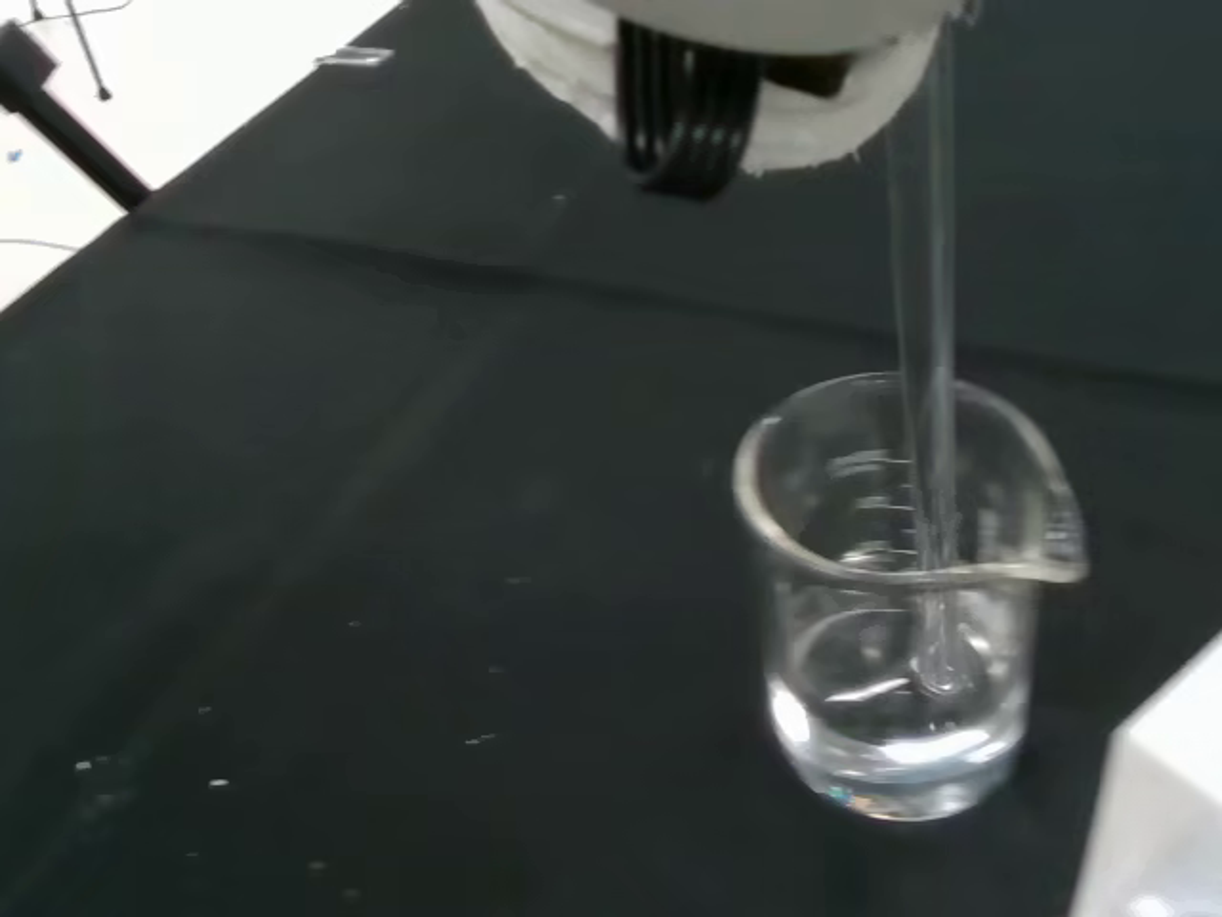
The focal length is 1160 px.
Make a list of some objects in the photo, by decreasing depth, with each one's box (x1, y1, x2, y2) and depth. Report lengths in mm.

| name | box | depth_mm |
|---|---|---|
| clear glass beaker | [733, 374, 1086, 820] | 288 |
| white box | [1073, 638, 1222, 917] | 229 |

